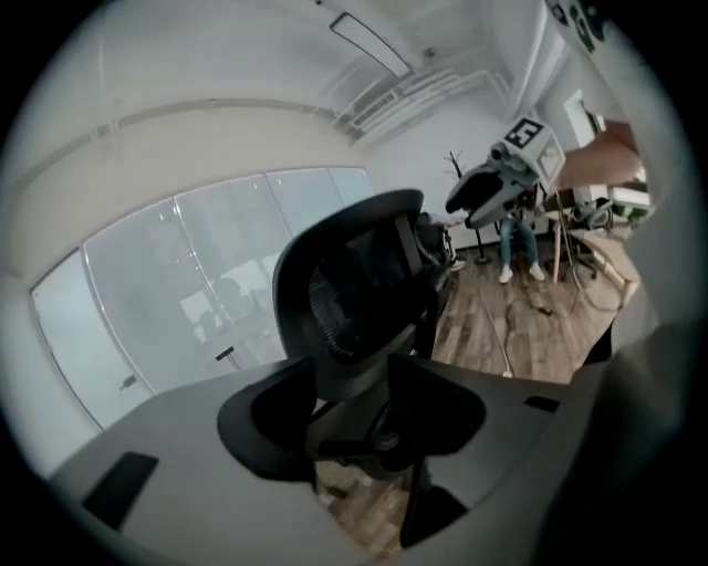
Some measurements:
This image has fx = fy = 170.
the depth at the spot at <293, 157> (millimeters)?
It's about 2016 millimeters away.
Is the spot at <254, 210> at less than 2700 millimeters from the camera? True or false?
true
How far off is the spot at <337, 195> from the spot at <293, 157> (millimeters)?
Just about 896 millimeters.
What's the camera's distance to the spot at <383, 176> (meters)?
Somewhere near 3.204 meters.
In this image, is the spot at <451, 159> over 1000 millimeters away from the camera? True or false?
true
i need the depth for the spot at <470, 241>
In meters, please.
About 2.746 meters.
